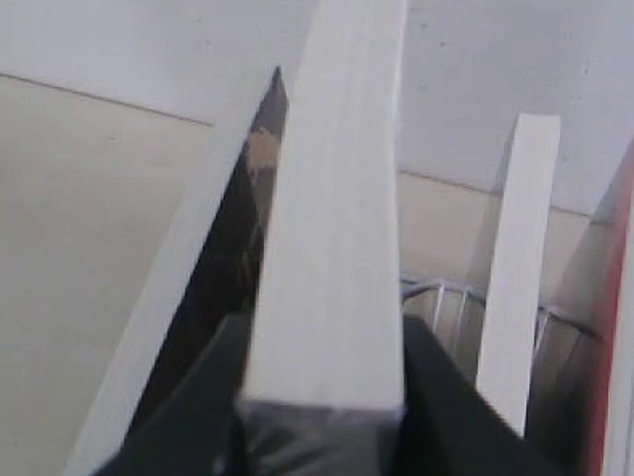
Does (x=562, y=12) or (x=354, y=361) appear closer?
(x=354, y=361)

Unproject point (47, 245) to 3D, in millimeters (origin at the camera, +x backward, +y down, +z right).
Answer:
(-455, 4, -152)

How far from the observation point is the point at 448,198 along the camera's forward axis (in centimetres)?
44.9

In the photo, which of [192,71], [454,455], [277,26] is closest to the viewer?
[454,455]

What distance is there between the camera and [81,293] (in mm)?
438

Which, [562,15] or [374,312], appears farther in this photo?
[562,15]

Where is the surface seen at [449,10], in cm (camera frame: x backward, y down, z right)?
(-33.2, -9.7, 5.7)

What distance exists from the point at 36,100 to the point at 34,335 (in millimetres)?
164

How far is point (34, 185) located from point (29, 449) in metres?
0.156

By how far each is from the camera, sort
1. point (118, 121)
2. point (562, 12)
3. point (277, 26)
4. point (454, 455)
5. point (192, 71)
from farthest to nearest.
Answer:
1. point (118, 121)
2. point (192, 71)
3. point (277, 26)
4. point (562, 12)
5. point (454, 455)

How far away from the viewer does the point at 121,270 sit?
1.451 feet

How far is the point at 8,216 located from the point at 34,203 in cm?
1.6

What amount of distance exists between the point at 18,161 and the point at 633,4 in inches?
14.16

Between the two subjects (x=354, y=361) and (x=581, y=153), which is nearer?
(x=354, y=361)

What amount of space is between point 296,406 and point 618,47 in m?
0.278

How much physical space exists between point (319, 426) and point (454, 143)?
344mm

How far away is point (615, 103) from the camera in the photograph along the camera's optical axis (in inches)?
13.66

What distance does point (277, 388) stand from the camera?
8.7cm

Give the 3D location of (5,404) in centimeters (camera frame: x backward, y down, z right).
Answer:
(-41.1, 8.2, -15.5)

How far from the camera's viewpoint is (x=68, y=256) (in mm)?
450

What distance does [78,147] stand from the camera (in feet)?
1.597

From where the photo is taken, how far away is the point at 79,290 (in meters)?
0.439

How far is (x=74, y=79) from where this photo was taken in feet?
1.618
